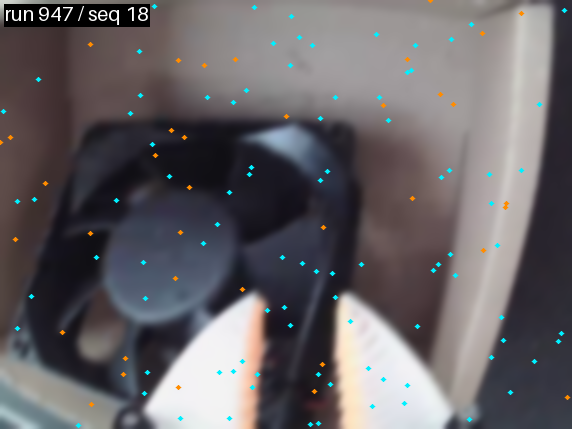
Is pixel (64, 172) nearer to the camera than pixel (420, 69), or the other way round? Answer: pixel (420, 69)
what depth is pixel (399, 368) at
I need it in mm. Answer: 113
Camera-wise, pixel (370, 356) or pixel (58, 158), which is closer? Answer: pixel (370, 356)
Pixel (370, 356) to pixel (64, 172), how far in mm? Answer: 156
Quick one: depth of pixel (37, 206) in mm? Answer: 187
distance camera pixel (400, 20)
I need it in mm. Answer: 149
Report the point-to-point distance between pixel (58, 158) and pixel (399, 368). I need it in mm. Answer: 164
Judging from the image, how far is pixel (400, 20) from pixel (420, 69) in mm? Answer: 18
